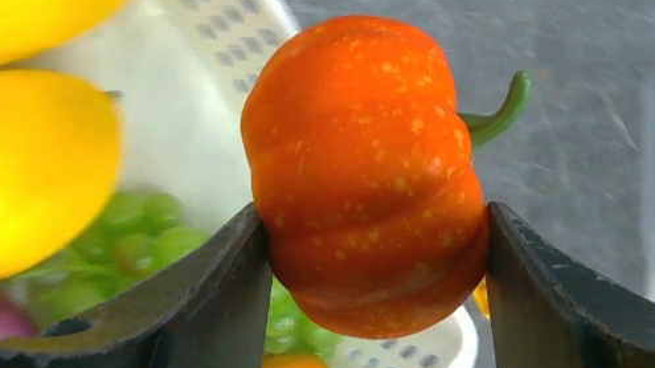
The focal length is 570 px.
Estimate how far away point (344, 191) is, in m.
0.117
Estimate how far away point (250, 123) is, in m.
0.131
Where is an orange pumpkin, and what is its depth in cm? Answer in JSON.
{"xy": [361, 170], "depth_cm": 11.7}
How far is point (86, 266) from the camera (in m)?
0.229
